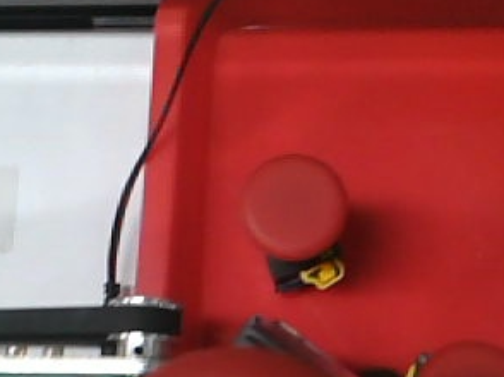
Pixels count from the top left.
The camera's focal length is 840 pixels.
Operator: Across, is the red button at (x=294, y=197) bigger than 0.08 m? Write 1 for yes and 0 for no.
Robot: 0
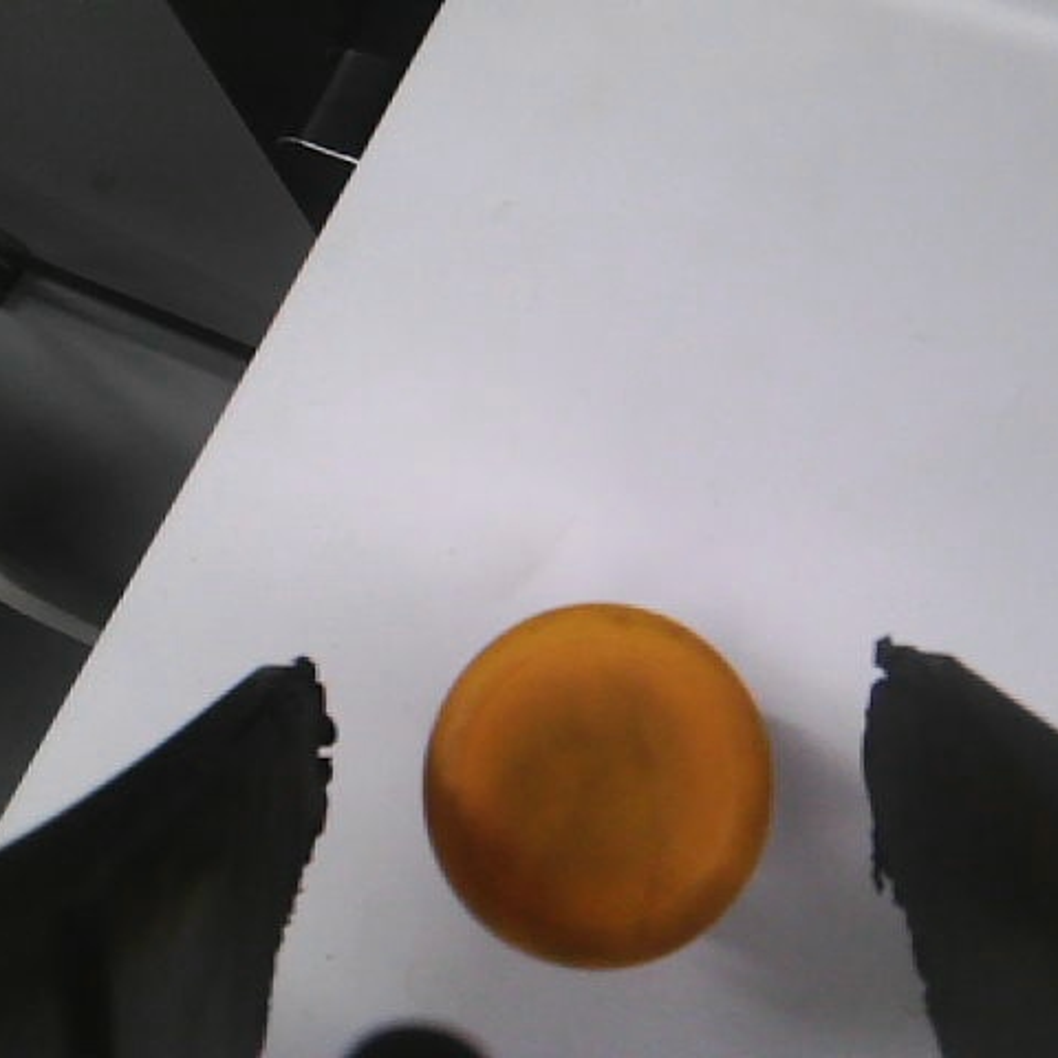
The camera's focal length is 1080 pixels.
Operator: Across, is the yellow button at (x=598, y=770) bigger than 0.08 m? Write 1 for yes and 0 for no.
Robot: 0
